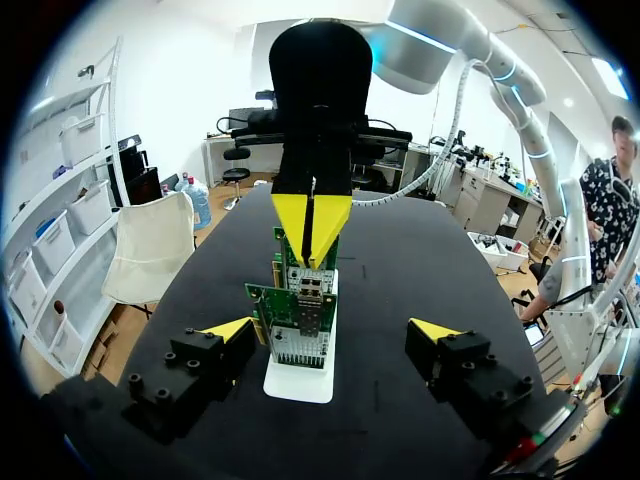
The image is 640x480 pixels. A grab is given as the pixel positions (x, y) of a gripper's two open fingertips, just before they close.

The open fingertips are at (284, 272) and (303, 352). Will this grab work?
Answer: No

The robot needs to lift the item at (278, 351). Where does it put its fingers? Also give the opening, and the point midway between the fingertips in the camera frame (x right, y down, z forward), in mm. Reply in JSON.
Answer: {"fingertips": [[240, 304], [345, 320]], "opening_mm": 81, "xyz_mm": [-29, 51, 149]}

